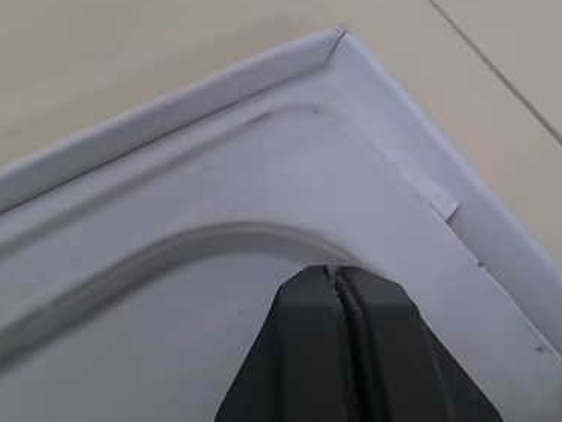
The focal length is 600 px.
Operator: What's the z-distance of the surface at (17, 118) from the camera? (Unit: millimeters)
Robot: Approx. 112 millimeters.
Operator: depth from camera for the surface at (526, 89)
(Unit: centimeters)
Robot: Approx. 17.5 centimeters.
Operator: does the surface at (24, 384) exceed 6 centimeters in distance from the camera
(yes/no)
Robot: Yes.
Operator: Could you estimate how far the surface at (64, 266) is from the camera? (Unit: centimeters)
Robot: Approx. 9.1 centimeters.
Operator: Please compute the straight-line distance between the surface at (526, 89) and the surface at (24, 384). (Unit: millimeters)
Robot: Approx. 154 millimeters.
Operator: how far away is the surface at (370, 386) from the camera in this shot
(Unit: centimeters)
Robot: Approx. 6.4 centimeters.
